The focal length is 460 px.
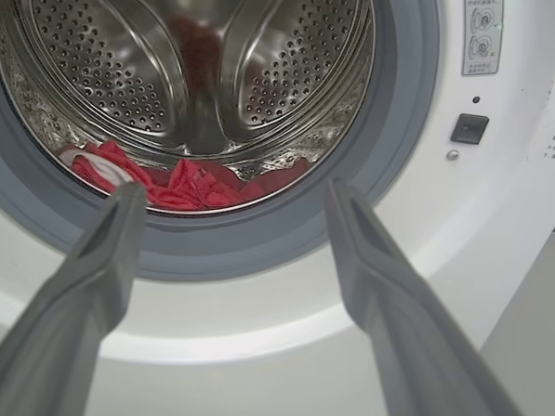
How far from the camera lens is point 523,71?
31.2 centimetres

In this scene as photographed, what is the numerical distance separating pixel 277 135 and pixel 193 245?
0.38m

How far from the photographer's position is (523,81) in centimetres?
31.5

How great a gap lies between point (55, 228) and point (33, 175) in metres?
0.05

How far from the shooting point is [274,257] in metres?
0.38

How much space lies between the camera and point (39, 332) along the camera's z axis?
0.07 m

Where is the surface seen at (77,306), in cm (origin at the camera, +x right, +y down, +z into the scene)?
(-3.4, 1.7, 7.7)

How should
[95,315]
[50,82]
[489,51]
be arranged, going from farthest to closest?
[50,82] > [489,51] > [95,315]

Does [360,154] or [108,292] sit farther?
[360,154]

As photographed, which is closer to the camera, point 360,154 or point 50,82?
point 360,154

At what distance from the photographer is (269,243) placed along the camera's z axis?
376 millimetres

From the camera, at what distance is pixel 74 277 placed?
8.1cm

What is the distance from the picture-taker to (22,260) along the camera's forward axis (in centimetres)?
35.9

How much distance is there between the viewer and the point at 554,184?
0.35 meters

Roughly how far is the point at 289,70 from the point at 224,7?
13.8cm

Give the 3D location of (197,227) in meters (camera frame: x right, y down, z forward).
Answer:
(-0.075, 0.017, 0.426)

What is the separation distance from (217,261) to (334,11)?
45.7 centimetres

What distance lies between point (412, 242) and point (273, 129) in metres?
0.40

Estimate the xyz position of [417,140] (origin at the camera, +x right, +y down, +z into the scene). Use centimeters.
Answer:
(10.4, -5.1, 34.2)

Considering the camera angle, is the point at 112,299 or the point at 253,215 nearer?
the point at 112,299

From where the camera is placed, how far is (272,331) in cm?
42.8

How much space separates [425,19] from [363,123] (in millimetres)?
98

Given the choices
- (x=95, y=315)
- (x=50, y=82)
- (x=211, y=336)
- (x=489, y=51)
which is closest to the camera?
(x=95, y=315)
